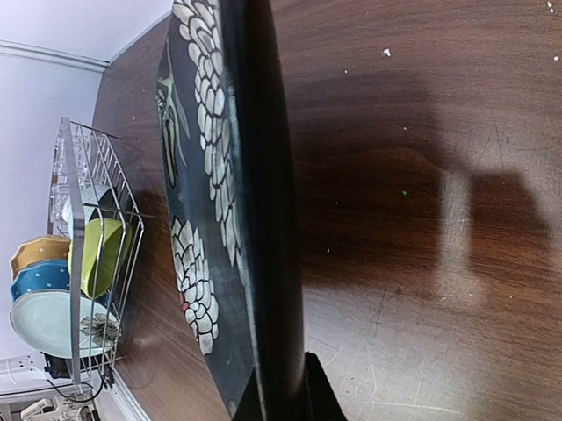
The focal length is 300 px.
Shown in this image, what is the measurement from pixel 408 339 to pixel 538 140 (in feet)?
0.441

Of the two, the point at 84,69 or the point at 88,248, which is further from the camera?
the point at 84,69

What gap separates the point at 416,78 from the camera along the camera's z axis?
0.157m

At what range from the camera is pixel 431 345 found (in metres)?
0.146

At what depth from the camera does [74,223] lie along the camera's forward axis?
24.6 centimetres

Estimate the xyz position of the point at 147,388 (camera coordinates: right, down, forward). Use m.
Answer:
(-0.234, 0.304, 0.404)

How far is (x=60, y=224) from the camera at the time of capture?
39.4 centimetres

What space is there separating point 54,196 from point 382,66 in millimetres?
502

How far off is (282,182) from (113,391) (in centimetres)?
79.2

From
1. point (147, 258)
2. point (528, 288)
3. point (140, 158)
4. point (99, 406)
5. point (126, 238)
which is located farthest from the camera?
point (99, 406)

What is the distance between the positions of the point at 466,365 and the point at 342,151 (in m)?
0.154

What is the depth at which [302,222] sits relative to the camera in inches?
8.24

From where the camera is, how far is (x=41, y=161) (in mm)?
611

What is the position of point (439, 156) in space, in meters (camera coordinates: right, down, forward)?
(0.086, -0.029, 0.149)

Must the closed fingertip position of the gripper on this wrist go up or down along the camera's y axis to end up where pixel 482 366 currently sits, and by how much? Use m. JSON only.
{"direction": "down", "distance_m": 0.034}

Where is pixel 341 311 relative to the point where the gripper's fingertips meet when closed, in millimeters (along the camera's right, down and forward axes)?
(35, 14, 95)

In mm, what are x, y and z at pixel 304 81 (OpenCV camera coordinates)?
(14, -96, 211)

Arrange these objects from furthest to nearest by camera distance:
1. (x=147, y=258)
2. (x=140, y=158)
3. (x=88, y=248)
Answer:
(x=140, y=158) → (x=147, y=258) → (x=88, y=248)

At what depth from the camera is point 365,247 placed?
0.583 ft

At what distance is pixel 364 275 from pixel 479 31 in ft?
0.552

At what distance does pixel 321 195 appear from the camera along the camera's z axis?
0.654 feet

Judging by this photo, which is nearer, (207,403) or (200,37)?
(200,37)

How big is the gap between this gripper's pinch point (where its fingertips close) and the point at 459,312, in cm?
10.5

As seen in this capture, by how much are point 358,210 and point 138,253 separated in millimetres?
339

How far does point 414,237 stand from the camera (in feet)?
0.518

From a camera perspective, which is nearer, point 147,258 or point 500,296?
point 500,296

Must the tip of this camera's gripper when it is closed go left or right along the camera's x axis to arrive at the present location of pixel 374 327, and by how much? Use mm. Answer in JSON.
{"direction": "right", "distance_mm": 54}
